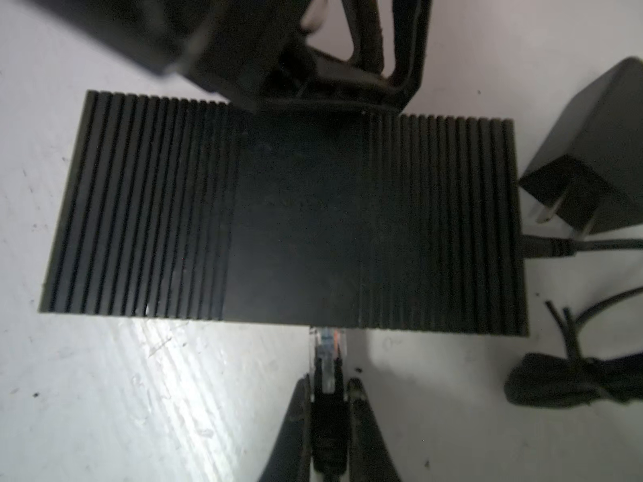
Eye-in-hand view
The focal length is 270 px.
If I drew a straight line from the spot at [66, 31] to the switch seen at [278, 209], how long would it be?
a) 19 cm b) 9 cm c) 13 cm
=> c)
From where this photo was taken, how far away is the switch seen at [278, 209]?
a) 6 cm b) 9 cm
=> b)
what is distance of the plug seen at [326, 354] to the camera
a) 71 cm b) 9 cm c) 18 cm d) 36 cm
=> b)
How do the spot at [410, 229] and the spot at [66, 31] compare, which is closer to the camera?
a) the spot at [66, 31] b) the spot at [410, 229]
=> b)
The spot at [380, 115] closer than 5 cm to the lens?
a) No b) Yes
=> a)
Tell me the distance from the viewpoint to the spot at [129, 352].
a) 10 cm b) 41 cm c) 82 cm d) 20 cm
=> a)
